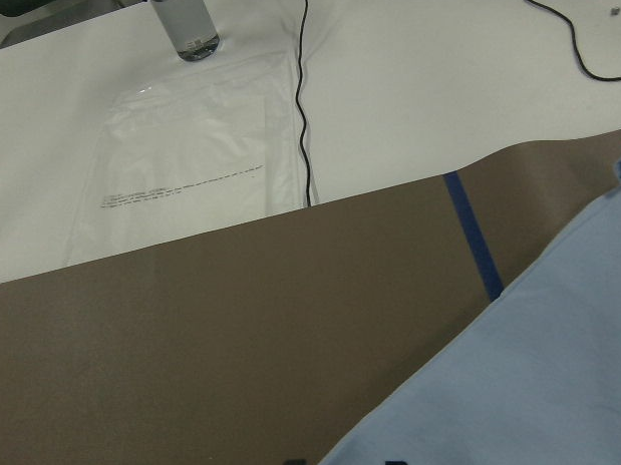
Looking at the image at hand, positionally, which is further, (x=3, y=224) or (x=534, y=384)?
(x=3, y=224)

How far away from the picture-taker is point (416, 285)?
11.70 inches

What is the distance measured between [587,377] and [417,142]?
321mm

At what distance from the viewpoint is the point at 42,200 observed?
614 millimetres

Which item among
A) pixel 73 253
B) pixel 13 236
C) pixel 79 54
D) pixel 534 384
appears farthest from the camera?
pixel 79 54

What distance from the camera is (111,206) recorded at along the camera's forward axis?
1.875 feet

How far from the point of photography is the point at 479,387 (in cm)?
25.3

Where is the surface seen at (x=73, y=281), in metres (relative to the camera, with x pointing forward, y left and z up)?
(0.371, 0.188, -0.039)

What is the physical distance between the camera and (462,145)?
493 mm

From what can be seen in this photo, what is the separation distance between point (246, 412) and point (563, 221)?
0.232m

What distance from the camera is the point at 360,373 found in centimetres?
27.4

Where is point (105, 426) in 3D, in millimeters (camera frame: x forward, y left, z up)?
(294, 129, -123)

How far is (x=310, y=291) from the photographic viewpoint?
0.314 metres

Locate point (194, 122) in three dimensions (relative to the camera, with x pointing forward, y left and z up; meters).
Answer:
(0.628, 0.156, 0.147)

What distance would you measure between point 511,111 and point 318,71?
0.256 m

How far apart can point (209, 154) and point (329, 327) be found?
355 millimetres

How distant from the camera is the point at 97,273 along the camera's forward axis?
37.0 cm

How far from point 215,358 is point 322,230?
11.5 centimetres

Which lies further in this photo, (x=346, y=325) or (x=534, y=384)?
(x=346, y=325)

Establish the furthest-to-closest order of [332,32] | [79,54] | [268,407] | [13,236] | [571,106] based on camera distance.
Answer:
[79,54]
[332,32]
[13,236]
[571,106]
[268,407]

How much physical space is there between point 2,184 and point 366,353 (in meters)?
0.620

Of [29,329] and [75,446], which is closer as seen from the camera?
[75,446]

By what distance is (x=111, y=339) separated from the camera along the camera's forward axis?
1.086ft
